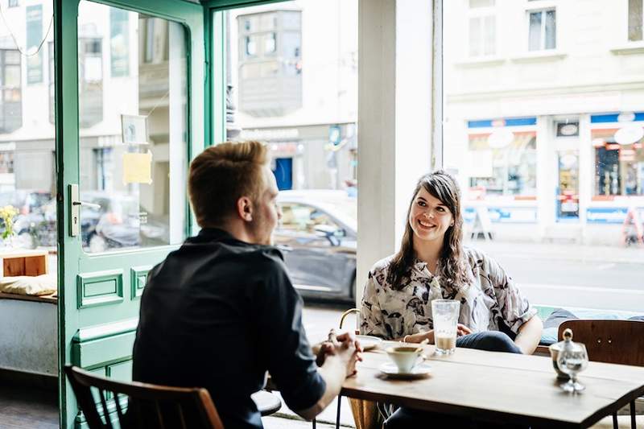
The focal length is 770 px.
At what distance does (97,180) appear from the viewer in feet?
12.6

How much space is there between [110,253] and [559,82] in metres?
2.41

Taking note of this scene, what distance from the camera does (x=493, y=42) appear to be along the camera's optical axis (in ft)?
13.4

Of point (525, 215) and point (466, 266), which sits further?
point (525, 215)

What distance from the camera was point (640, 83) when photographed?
358 centimetres

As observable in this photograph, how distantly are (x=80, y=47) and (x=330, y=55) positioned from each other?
622 centimetres

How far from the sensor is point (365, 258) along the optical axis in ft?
12.4

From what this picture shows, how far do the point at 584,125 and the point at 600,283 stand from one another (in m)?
0.81

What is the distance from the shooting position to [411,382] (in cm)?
186

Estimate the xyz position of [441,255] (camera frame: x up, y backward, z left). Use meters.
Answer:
(-0.15, -2.75, -0.43)

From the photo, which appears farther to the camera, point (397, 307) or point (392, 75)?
point (392, 75)

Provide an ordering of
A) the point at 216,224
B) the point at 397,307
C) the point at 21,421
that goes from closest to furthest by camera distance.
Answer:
the point at 216,224, the point at 397,307, the point at 21,421

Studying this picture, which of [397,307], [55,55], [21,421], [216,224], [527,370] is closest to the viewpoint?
[216,224]

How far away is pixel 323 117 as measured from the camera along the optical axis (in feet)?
33.1

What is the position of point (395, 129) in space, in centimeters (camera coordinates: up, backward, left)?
(41, -369, -35)

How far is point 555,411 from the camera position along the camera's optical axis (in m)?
1.58

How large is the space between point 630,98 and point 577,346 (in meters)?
2.16

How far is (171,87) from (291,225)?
3881 millimetres

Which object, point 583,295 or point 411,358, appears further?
point 583,295

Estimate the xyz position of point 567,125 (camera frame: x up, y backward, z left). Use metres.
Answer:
(0.46, -3.98, -1.28)

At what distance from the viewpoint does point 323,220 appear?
7688 mm

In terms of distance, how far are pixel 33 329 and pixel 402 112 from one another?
8.26 feet

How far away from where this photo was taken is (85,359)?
3508mm
